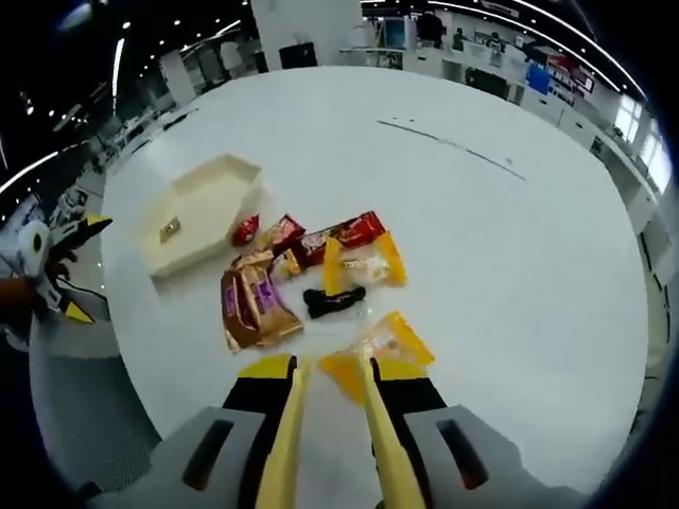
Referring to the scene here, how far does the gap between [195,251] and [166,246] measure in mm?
113

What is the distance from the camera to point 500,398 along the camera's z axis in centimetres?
12.1

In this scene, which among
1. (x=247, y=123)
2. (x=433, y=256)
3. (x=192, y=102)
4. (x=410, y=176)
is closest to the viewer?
(x=433, y=256)

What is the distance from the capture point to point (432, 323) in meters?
0.169

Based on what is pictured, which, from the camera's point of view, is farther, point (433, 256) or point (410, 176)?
point (410, 176)

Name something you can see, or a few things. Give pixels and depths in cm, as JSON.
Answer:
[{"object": "cream container", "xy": [212, 175], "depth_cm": 31.8}, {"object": "white table", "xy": [509, 265], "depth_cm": 18.4}, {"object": "small black wrapper", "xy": [331, 302], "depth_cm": 18.0}]

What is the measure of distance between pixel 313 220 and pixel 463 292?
0.566ft

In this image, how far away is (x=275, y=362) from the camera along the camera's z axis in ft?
0.299

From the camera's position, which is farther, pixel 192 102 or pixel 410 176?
pixel 192 102

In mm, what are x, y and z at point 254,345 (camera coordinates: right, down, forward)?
(-69, 74, 174)

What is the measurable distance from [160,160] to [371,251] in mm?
691

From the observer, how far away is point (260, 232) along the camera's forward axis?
24.6 centimetres

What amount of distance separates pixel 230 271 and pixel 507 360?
0.267m

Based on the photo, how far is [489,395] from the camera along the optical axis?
4.96 inches

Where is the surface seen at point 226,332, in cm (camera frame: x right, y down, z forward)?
(-9.9, 6.7, 18.1)

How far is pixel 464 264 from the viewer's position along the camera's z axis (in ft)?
0.635

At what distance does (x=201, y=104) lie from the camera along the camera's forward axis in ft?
2.815

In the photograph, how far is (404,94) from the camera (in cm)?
46.3
